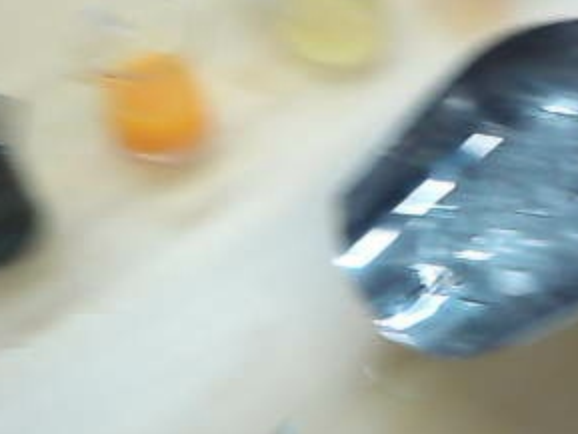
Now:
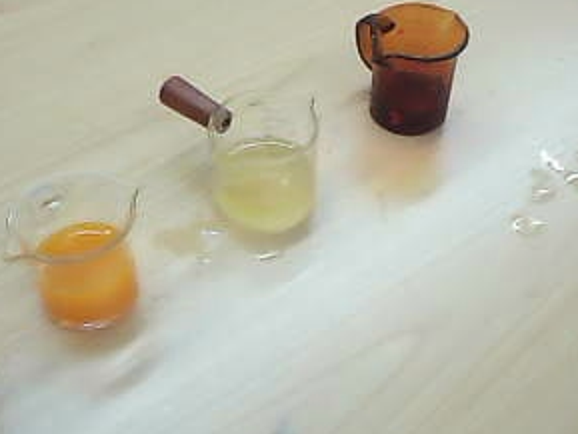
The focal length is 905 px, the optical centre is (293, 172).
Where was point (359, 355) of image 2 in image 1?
hidden
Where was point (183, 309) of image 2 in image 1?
[256, 141]
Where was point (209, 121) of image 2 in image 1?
out of view
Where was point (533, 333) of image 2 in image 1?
out of view
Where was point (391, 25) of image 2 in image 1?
out of view
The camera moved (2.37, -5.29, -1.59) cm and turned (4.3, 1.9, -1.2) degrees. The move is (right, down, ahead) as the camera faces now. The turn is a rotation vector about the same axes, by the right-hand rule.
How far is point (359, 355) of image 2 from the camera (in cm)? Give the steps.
In image 1: hidden, so can't triangulate
Depth by eye: about 45.2 cm
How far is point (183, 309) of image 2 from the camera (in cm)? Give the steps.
In image 1: (256, 141)
Lens distortion: small
Without the rotation = (256, 141) rotated by (-4.3, -1.9, 1.2) degrees = (226, 208)
Disparity in y = 208 - 309 = -101 px
Pixels from centre = 208 - 172 = 36 px
Depth = (focal length * move down - pixels from centre * move ahead) / disparity = (905 * (-5.29) - 36 * (-1.59)) / (-101) = (-4787.45 - (-57.24)) / (-101) = -4730.21 / (-101) = 46.8 cm
